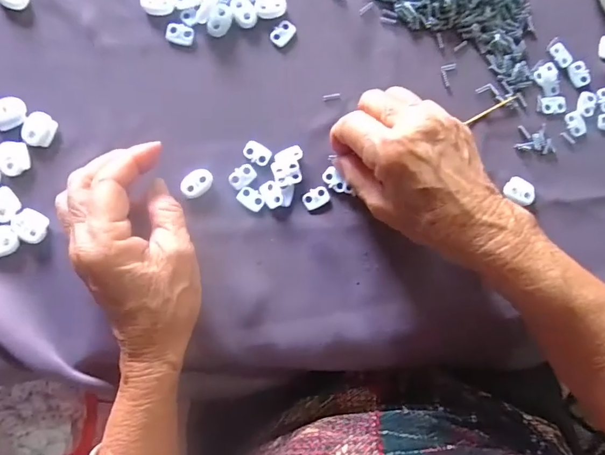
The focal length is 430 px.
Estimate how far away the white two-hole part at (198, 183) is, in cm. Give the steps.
Endpoints: (182, 194), (210, 172)
True size: about 2.4 cm
Apparent size = sqrt((210 - 182)^2 + (194 - 172)^2) = 36 px
Distance = focal length * true size / apparent size = 430 * 2.4 / 36 = 28.7 cm
